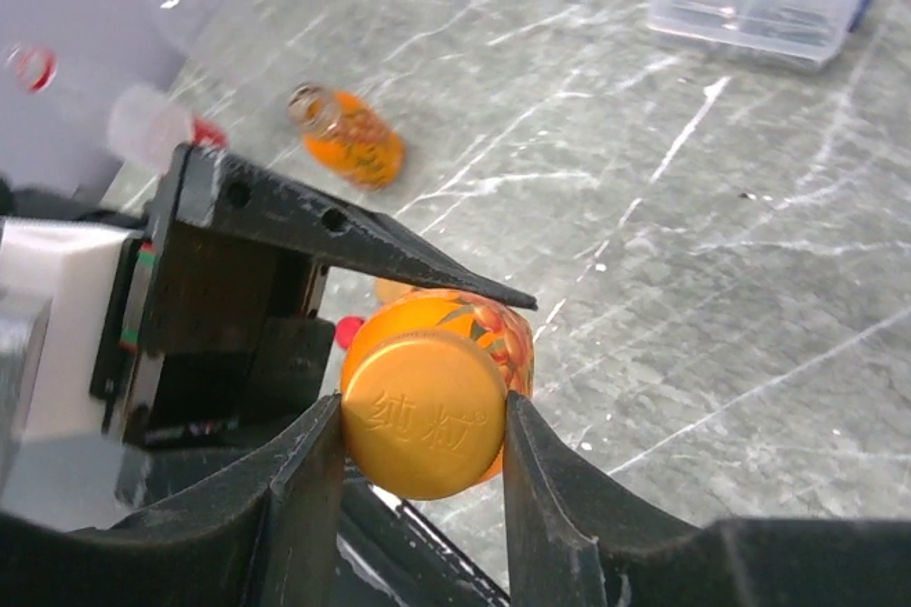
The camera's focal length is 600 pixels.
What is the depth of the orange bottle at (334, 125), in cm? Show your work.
Physical size ≈ 11.4 cm
Opposite edges: (295, 90), (392, 179)
Size in the image = sqrt((392 - 295)^2 + (179 - 90)^2) = 132 px
Distance = focal length * physical size / size in the image = 600 * 11.4 / 132 = 51.8 cm
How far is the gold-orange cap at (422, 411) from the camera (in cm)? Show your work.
Physical size ≈ 3.9 cm
Opposite edges: (419, 498), (426, 329)
Size in the image = sqrt((426 - 419)^2 + (498 - 329)^2) = 169 px
Distance = focal length * physical size / size in the image = 600 * 3.9 / 169 = 13.8 cm
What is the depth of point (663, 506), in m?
0.447
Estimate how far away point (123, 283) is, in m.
0.169
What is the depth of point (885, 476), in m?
0.401
